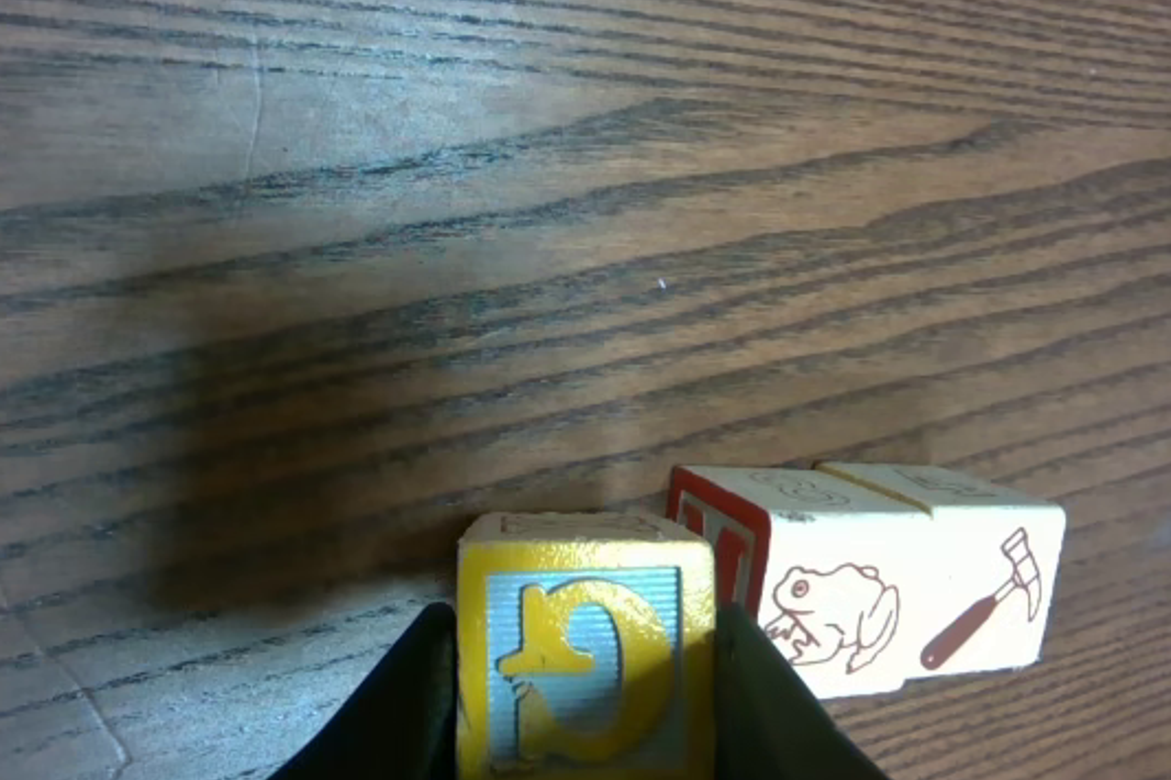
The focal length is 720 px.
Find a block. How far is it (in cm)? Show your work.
Position in the image: (585, 587)
Edges: (460, 649), (710, 649)
Span in the image = 710 - 460 = 250 px
Physical span: about 2.8 cm
Distance = focal length * physical span / span in the image = 720 * 2.8 / 250 = 8.1 cm
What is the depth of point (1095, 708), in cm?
17.8
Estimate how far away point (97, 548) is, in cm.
9.9
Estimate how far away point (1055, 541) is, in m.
0.120
